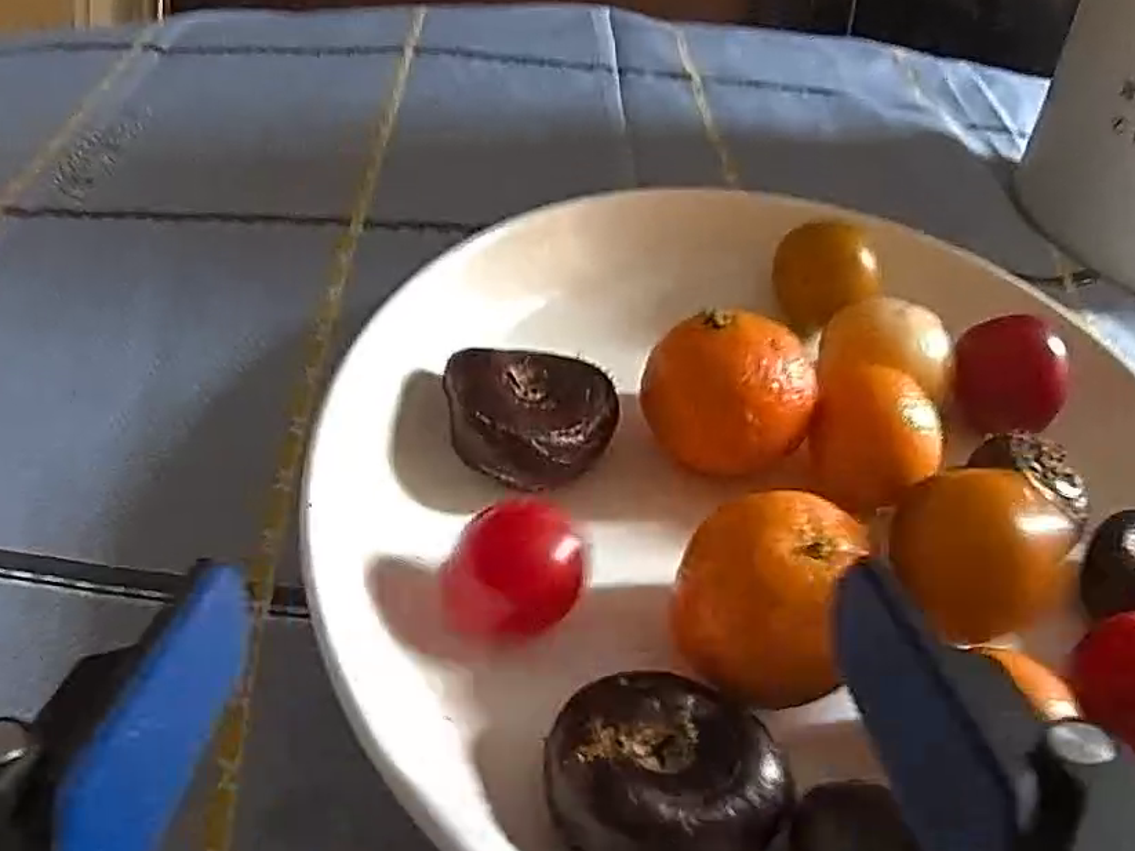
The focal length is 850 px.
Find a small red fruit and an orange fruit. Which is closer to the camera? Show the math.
Small red fruit: at (515, 570), depth ≈ 16.3 cm
Orange fruit: at (728, 382), depth ≈ 19.8 cm
Compare the depths: 16.3 < 19.8
Answer: small red fruit
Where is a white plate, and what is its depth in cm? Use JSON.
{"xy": [453, 719], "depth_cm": 15.3}
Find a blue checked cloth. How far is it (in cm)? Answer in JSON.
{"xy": [32, 339], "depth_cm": 24.3}
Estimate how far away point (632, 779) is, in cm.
13.1
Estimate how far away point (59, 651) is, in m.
0.167
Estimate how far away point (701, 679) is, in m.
0.156
